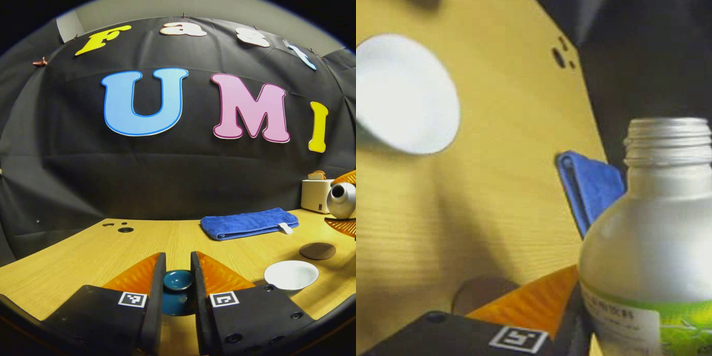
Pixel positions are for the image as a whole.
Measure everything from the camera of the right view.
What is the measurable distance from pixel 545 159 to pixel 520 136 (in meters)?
0.050

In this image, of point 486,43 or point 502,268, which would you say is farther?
point 486,43

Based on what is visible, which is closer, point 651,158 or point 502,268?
point 651,158

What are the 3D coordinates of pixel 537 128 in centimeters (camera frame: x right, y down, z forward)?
(0.4, -7.2, 43.3)

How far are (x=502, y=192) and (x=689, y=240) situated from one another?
246 millimetres

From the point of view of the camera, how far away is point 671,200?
0.314ft

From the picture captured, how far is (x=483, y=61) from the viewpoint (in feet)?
1.289

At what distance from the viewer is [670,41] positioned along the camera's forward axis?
492 mm

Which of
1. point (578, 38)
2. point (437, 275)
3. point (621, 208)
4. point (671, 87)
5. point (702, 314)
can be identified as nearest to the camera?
point (702, 314)

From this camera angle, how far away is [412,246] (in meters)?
0.210

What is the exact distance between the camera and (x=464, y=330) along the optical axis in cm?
9.3

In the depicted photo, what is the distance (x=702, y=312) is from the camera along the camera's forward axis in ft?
0.269

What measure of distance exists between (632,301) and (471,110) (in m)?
0.288

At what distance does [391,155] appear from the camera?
0.228m

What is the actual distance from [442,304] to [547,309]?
0.124 metres

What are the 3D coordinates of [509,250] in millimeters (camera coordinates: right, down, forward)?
(-25, 73, 290)

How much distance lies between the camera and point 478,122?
33.8 centimetres
